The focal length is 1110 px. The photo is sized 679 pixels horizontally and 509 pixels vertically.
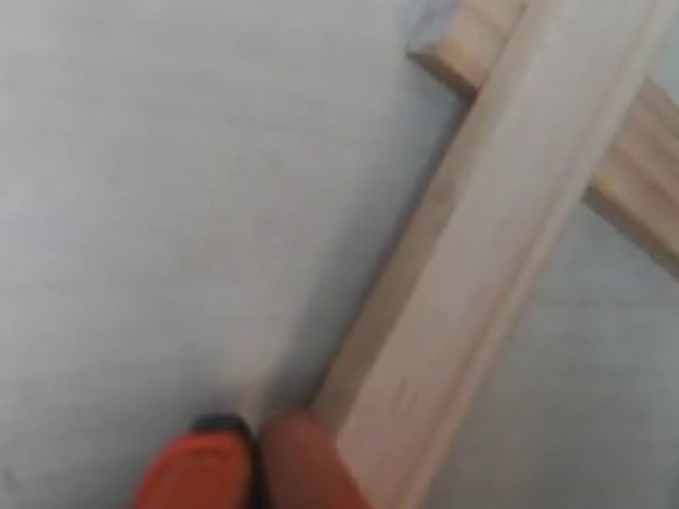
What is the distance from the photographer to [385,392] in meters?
0.131

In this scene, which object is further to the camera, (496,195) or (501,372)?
(501,372)

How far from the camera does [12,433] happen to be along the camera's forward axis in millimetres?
115

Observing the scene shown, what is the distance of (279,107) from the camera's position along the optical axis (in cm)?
13.0

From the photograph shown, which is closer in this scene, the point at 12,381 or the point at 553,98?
the point at 12,381

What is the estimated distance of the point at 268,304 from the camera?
13.2 centimetres

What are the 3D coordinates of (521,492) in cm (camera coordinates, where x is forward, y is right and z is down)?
(16.4, 2.6, 3.4)

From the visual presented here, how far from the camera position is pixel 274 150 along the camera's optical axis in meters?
0.131

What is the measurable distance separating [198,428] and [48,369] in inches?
0.72

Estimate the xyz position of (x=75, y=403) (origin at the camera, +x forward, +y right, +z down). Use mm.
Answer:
(119, -28, 16)

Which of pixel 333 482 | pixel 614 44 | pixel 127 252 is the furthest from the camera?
pixel 614 44

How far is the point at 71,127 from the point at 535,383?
0.080m

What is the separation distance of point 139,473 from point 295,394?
0.073 ft

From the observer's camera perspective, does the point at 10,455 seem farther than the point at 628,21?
No

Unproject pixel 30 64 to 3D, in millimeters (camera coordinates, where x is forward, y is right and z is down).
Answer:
(111, -31, -19)

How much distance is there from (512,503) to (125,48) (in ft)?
0.286

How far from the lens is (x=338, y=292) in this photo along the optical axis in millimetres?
139

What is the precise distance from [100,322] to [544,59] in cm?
6.2

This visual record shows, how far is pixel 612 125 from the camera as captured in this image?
0.146m

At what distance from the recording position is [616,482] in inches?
6.97

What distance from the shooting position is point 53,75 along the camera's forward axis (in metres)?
0.113

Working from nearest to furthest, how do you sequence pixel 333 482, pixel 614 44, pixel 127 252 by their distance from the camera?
pixel 333 482
pixel 127 252
pixel 614 44

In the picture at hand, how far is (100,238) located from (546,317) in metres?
0.071
